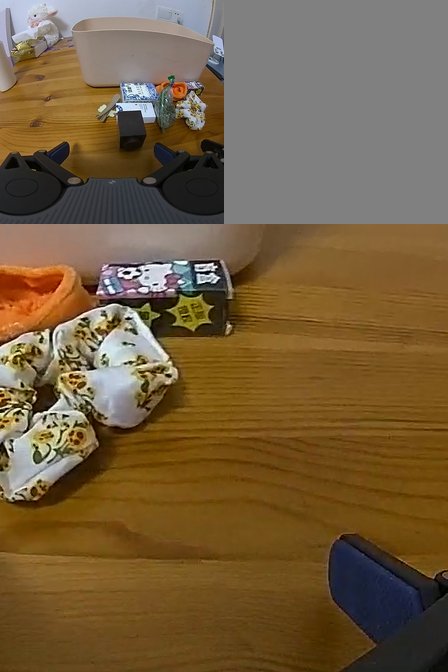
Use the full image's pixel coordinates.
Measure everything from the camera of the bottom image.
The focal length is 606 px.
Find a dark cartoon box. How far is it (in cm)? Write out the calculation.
Pixel: (170, 298)
Opposite edges: (99, 297), (232, 297)
Apparent size = 232 - 99 = 133 px
Actual size ≈ 5.2 cm
Distance = focal length * actual size / apparent size = 606 * 5.2 / 133 = 23.7 cm
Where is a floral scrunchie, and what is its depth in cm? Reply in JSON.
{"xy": [60, 391], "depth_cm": 19.8}
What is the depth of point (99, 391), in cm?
19.5
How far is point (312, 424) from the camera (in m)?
0.207
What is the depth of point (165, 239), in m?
0.241
